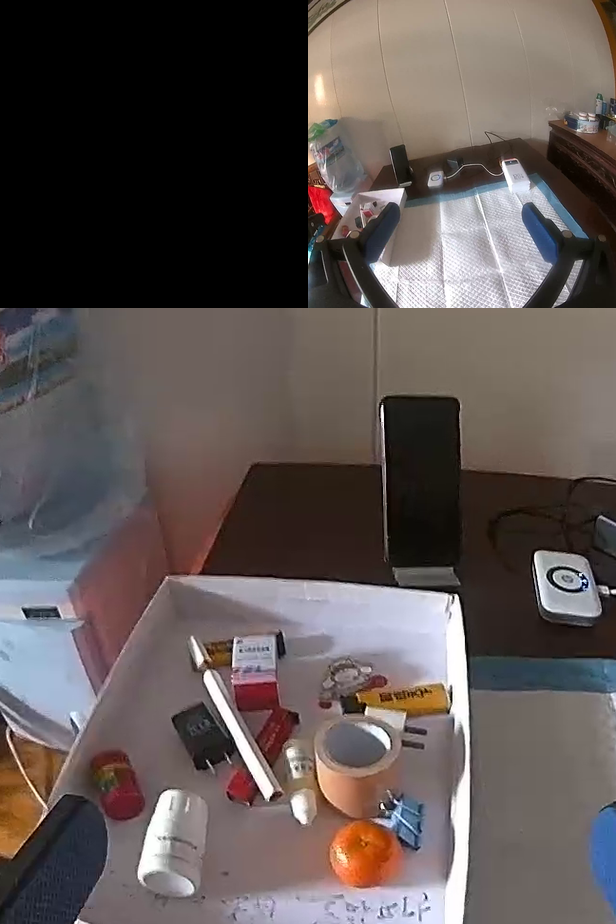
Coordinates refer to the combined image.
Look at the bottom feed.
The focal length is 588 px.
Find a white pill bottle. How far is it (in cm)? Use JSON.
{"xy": [172, 842], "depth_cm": 30.8}
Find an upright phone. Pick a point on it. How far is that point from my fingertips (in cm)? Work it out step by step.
Where the fingertips would meet: pixel (346, 802), depth ≈ 13.1 cm
Upright phone: pixel (420, 484), depth ≈ 52.1 cm
Ahead = object depth - fingertip depth = 52.1 - 13.1 = 39.0 cm
Right of the fingertips ≈ 6.6 cm
Down from the fingertips ≈ -18.6 cm
Straight-line distance = √(ahead² + right² + down²) = √(39.0² + 6.6² + (-18.6)²) = 43.7 cm
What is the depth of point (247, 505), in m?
0.662
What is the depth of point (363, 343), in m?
0.665
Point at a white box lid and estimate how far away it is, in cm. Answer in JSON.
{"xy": [455, 693], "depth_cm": 41.9}
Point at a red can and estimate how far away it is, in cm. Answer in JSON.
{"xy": [118, 785], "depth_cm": 34.8}
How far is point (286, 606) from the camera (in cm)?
49.2
